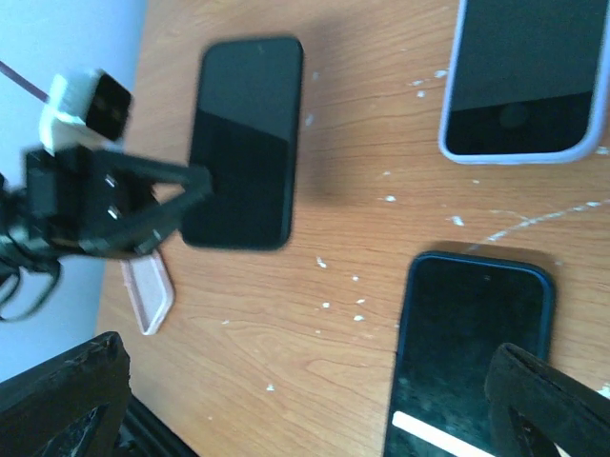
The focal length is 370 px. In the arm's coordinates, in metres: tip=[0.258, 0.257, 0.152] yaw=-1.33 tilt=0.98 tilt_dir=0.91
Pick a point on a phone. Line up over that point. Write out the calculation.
Phone: pixel (469, 304)
Going straight down, the gripper lands at: (488, 331)
Offset right in the image: about -0.008 m
Offset up in the image: about 0.014 m
Image right, in the arm's axes = (cos(yaw), sin(yaw)) = (cos(-1.33), sin(-1.33)) = (0.238, -0.971)
Image up, in the arm's axes = (-sin(yaw), cos(yaw)) = (0.971, 0.238)
Move = offset right * image right + offset up * image up = -0.008 * (0.238, -0.971) + 0.014 * (0.971, 0.238) = (0.012, 0.011) m
Target = tip + move = (0.258, 0.257) + (0.012, 0.011) = (0.270, 0.268) m
Distance to move = sqrt(0.012^2 + 0.011^2) = 0.016 m
Lined up before moving (within 0.02 m)? 0.016 < 0.02, so yes
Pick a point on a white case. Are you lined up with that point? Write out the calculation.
White case: pixel (592, 138)
Going straight down, the gripper lands at: (488, 331)
Offset right in the image: about 0.056 m
Offset up in the image: about 0.085 m
Image right, in the arm's axes = (cos(yaw), sin(yaw)) = (cos(-1.33), sin(-1.33)) = (0.238, -0.971)
Image up, in the arm's axes = (-sin(yaw), cos(yaw)) = (0.971, 0.238)
Move = offset right * image right + offset up * image up = 0.056 * (0.238, -0.971) + 0.085 * (0.971, 0.238) = (0.096, -0.034) m
Target = tip + move = (0.258, 0.257) + (0.096, -0.034) = (0.354, 0.223) m
Distance to move = sqrt(0.096^2 + (-0.034)^2) = 0.102 m
Lined up (within 0.02 m)? 0.102 >= 0.02, so no
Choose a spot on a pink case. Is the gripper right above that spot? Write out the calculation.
Pink case: pixel (145, 273)
Going straight down, the gripper lands at: (488, 331)
Offset right in the image: about -0.415 m
Offset up in the image: about 0.061 m
Image right, in the arm's axes = (cos(yaw), sin(yaw)) = (cos(-1.33), sin(-1.33)) = (0.238, -0.971)
Image up, in the arm's axes = (-sin(yaw), cos(yaw)) = (0.971, 0.238)
Move = offset right * image right + offset up * image up = -0.415 * (0.238, -0.971) + 0.061 * (0.971, 0.238) = (-0.040, 0.417) m
Target = tip + move = (0.258, 0.257) + (-0.040, 0.417) = (0.218, 0.674) m
Distance to move = sqrt((-0.040)^2 + 0.417^2) = 0.419 m
Lined up (within 0.02 m)? 0.419 >= 0.02, so no
